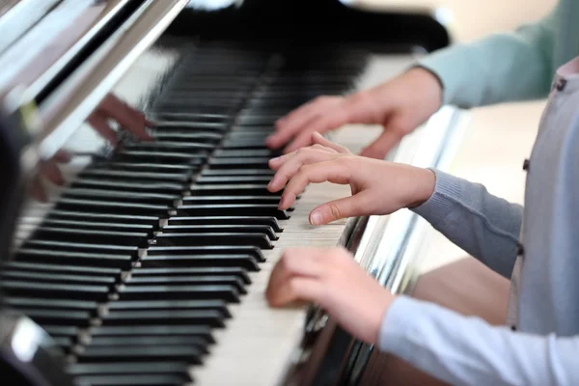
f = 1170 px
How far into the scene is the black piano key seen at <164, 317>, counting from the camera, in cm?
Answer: Approx. 81.9 centimetres.
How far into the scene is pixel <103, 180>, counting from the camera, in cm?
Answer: Approx. 90.0 centimetres.
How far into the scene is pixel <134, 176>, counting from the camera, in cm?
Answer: Approx. 94.5 centimetres.
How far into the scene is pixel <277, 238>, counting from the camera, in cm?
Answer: Approx. 93.4 centimetres.
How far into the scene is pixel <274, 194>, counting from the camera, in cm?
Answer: Approx. 99.3 centimetres.
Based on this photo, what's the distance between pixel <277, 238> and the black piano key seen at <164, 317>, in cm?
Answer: Approx. 14.7 centimetres.
